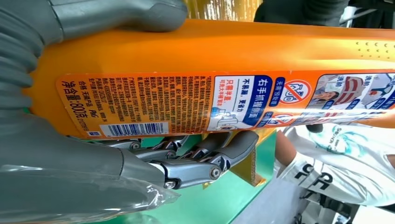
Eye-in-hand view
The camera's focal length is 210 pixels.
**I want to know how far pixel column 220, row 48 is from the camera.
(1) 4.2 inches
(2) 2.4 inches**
1

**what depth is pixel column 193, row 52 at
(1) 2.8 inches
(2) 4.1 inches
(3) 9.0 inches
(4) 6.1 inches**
2

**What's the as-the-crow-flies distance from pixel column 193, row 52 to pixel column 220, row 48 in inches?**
0.6 inches

